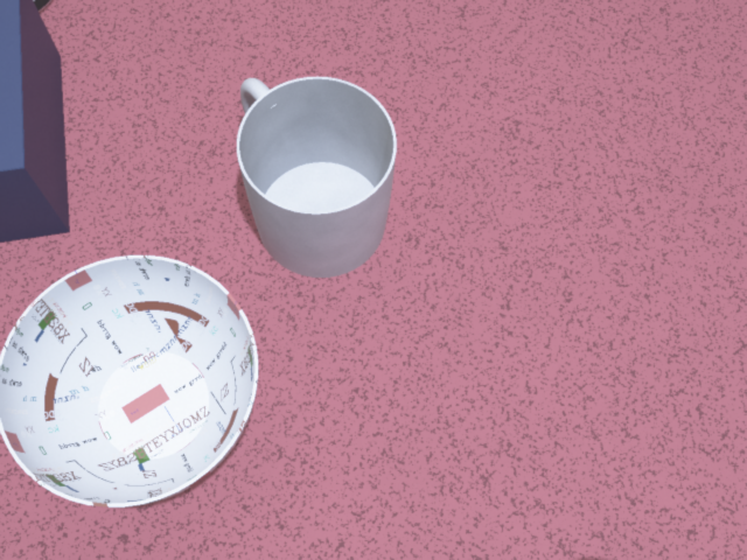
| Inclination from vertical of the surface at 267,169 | 2° |
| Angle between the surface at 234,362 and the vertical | 32° |
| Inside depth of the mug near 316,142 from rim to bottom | 3.3 inches |
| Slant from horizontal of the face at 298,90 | 90° |
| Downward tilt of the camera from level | 67° |
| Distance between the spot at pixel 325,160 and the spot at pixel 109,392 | 7.5 inches |
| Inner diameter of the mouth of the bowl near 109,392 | 4.9 inches |
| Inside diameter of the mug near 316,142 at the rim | 3.2 inches |
